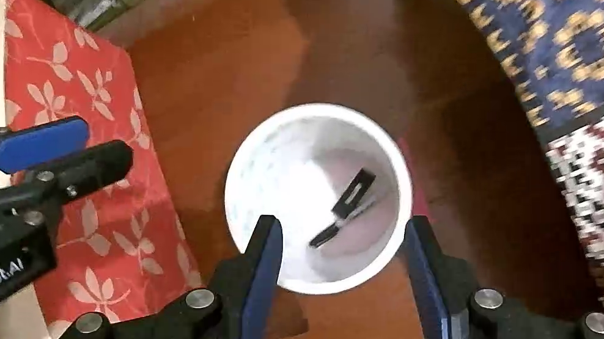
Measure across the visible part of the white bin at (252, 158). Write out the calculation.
Actual size ≈ 18.9 cm
Edges: (248, 135), (391, 260)
Size in the image = √((391 − 248)² + (260 − 135)²) = 190 px
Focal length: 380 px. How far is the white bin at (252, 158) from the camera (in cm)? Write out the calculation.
Distance from the camera = focal length × actual size / size in the image = 380 × 18.9 / 190 = 37.8 cm
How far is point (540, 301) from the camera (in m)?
0.475
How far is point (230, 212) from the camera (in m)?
0.366
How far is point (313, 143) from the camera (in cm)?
46.8
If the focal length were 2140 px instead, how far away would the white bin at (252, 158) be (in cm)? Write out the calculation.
Distance from the camera = focal length × actual size / size in the image = 2140 × 18.9 / 190 = 212.9 cm
